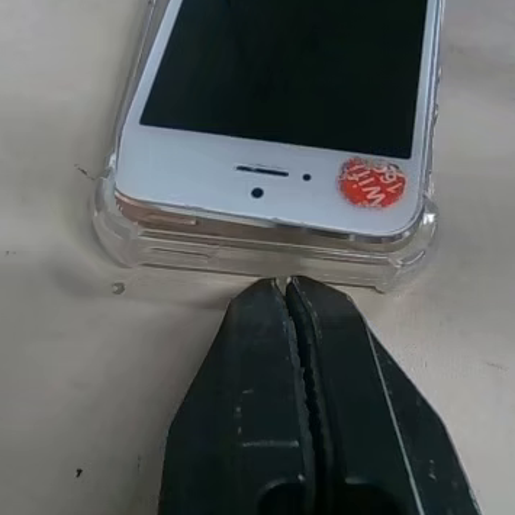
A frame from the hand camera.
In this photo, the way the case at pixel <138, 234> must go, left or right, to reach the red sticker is right.
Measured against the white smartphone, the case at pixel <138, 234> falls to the left in the image.
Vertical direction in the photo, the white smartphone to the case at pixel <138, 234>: down.
